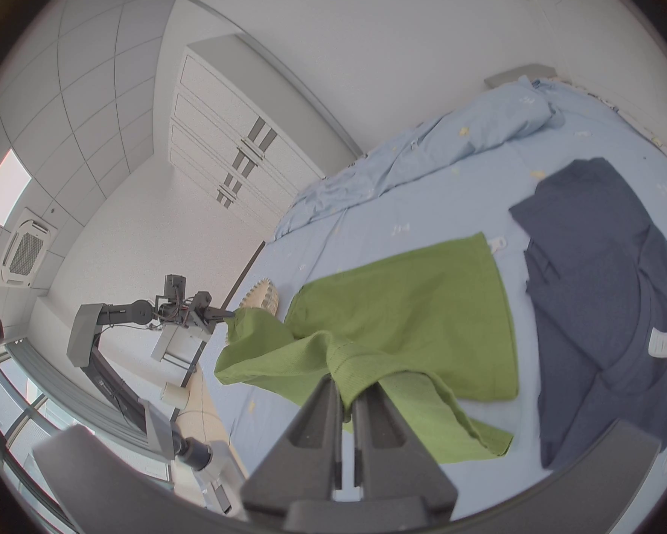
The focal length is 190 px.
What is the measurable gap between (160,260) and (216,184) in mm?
1767

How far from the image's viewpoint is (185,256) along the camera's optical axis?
2791 mm

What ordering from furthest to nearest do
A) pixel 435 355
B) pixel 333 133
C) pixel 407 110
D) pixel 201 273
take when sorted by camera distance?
pixel 201 273 → pixel 333 133 → pixel 407 110 → pixel 435 355

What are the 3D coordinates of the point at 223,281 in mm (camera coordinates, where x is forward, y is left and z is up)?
(3212, 1963, -250)

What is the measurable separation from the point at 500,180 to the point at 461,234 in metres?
0.174

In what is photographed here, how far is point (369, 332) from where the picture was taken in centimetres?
33.0

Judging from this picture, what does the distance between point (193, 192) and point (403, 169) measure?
11.716 feet

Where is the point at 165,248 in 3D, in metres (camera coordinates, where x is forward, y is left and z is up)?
(2.598, 2.744, 0.324)

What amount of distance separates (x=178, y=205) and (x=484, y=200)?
12.878ft

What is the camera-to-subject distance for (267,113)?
109.7 centimetres

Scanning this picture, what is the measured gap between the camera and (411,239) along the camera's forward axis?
0.417 meters

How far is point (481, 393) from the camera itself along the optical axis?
0.536ft

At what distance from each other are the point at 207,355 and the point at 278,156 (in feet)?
4.759

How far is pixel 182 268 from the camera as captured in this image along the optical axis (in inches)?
108.16

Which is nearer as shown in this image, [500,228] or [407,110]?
[500,228]

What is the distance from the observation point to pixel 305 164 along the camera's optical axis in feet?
4.459

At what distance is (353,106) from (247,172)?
108.1 cm

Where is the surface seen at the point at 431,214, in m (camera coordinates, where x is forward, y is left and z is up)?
(0.419, -0.228, 0.125)

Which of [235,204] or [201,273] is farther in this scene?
[201,273]

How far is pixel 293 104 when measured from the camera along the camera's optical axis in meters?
1.245

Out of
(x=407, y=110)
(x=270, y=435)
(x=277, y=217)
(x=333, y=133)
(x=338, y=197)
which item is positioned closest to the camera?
(x=270, y=435)

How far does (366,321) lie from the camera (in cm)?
35.0

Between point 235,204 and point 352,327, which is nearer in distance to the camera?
point 352,327
